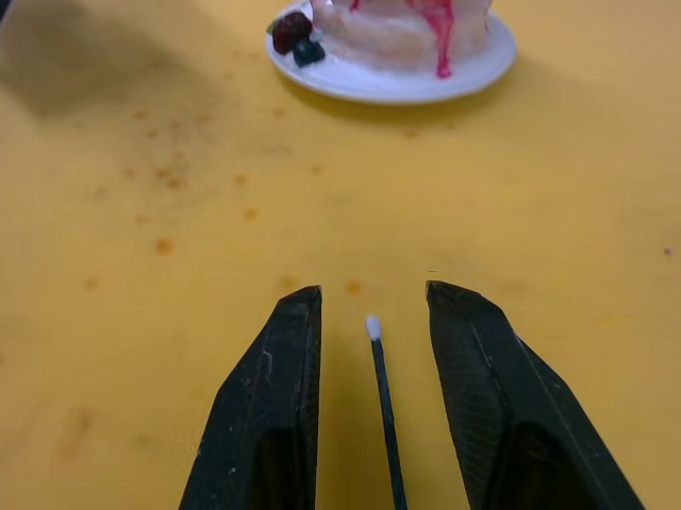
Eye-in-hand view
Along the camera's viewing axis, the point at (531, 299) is 13.2 cm out.
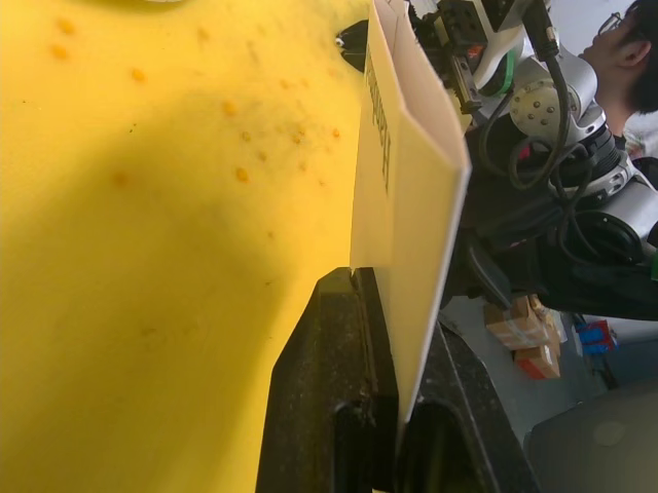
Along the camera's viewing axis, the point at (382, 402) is 5.7 cm out.
